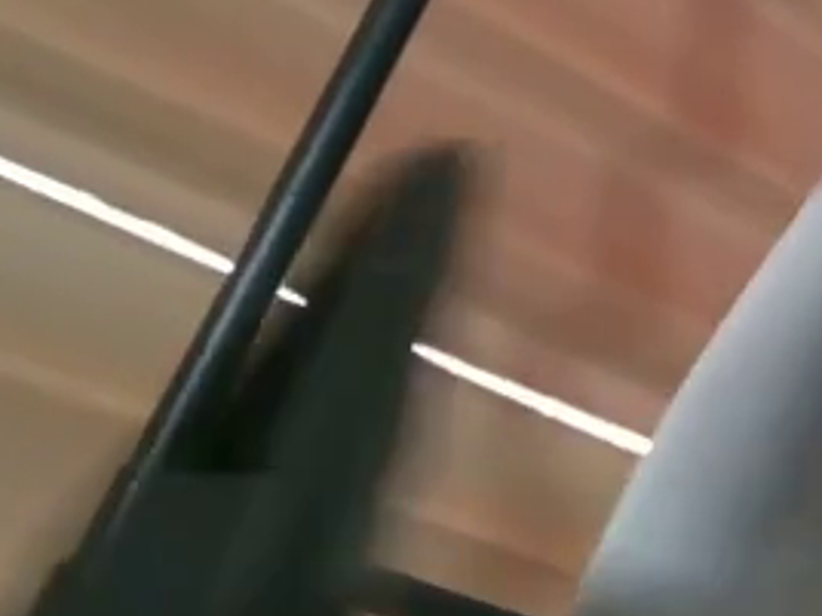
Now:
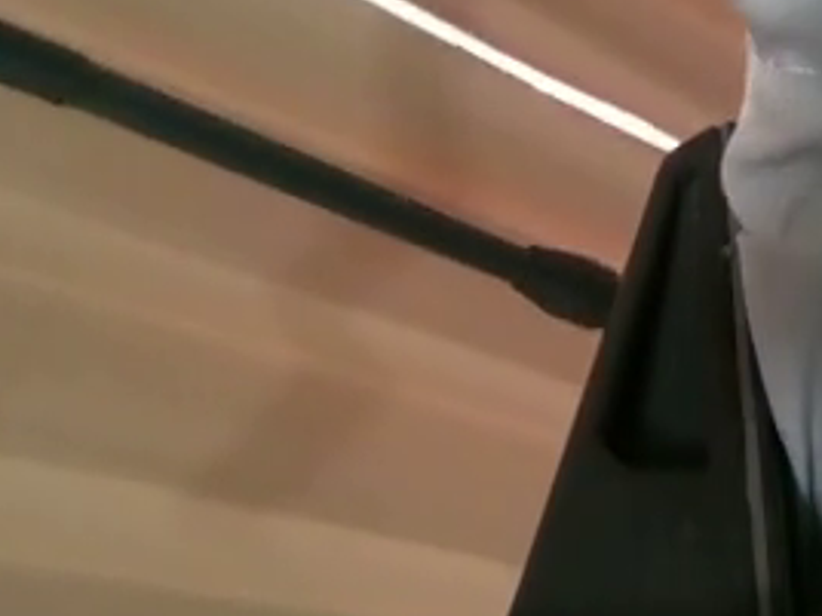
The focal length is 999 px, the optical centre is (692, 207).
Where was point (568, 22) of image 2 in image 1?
[649, 394]
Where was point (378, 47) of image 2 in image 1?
[472, 435]
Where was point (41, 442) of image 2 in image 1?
out of view
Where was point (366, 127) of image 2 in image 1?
[458, 513]
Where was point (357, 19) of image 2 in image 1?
[452, 410]
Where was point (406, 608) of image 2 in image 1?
out of view
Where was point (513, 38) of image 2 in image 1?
[598, 414]
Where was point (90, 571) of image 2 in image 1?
out of view
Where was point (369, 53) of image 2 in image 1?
[463, 441]
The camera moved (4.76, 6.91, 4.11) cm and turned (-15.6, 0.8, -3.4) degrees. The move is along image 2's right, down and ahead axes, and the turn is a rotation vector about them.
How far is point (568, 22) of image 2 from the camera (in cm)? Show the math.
In image 1: (649, 394)
Lens distortion: small
With the camera's turn undone = (649, 394) rotated by (15.6, -0.8, 3.4) degrees = (633, 117)
Parallax in y = 117 - 22 = 95 px
Pixels from centre = 117 - 207 = -90 px
Depth = (focal length * move down - pixels from centre * move ahead) / parallax = (999 * 6.91 - (-90) * 4.11) / 95 = (6903.09 - (-369.9)) / 95 = 7272.99 / 95 = 76.6 cm
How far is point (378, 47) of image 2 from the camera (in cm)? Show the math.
In image 1: (472, 435)
Lens distortion: small
With the camera's turn undone = (472, 435) rotated by (15.6, -0.8, 3.4) degrees = (457, 146)
Parallax in y = 146 - 47 = 99 px
Pixels from centre = 146 - 207 = -61 px
Depth = (focal length * move down - pixels from centre * move ahead) / parallax = (999 * 6.91 - (-61) * 4.11) / 99 = (6903.09 - (-250.71)) / 99 = 7153.8 / 99 = 72.3 cm
